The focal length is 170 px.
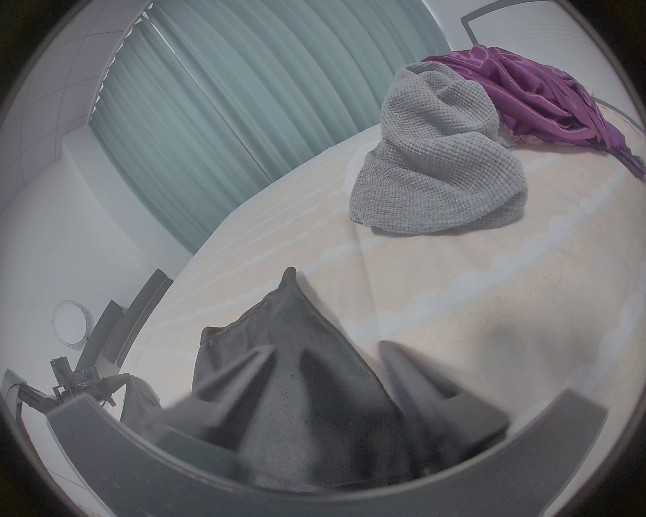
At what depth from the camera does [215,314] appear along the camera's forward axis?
0.701 feet

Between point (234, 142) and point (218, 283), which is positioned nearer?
point (218, 283)

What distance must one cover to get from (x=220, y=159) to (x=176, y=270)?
4.952ft

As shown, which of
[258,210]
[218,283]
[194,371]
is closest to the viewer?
[194,371]

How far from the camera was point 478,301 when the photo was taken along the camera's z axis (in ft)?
0.23

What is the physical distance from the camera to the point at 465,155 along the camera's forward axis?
82mm

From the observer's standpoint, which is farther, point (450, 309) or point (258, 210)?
point (258, 210)

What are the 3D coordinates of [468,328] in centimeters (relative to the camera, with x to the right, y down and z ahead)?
(7.1, 3.4, 6.6)

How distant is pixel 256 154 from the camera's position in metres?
1.18

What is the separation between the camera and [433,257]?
0.10 m

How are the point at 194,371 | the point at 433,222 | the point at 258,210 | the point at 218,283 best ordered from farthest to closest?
the point at 258,210, the point at 218,283, the point at 194,371, the point at 433,222

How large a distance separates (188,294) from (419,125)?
529 millimetres

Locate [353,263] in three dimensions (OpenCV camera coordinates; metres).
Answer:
(0.026, 0.004, 0.143)

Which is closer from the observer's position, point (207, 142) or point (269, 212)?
point (269, 212)

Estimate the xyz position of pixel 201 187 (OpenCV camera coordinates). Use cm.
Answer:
(-116.0, -67.6, 139.6)

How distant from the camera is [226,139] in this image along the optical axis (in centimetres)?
109.5

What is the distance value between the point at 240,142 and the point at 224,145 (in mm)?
148

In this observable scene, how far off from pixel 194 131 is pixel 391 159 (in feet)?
5.64

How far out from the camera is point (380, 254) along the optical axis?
0.437 feet

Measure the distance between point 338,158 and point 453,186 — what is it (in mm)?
487

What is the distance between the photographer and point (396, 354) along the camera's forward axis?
0.08m

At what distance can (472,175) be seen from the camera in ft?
0.28

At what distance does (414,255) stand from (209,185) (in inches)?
71.55
